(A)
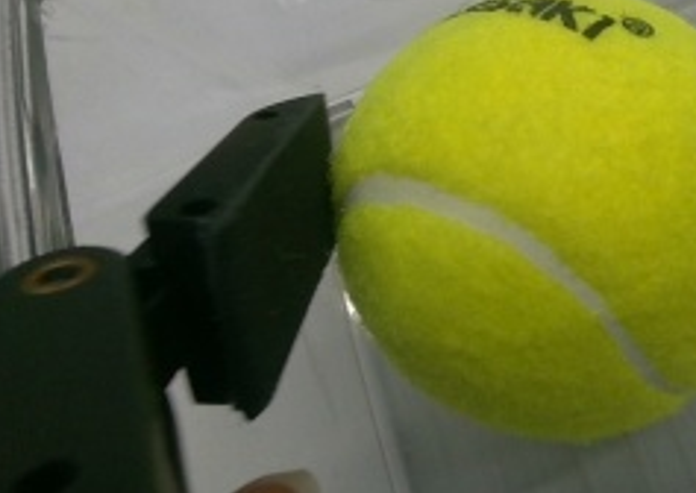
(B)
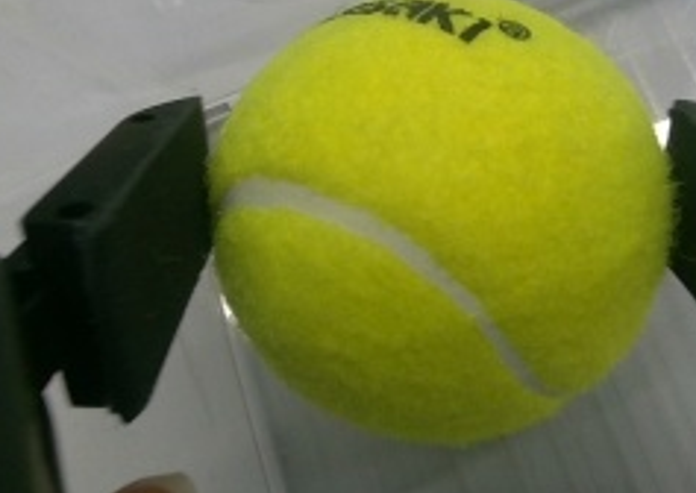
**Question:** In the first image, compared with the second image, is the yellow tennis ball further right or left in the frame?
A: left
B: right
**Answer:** B

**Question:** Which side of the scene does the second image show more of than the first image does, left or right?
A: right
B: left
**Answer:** A

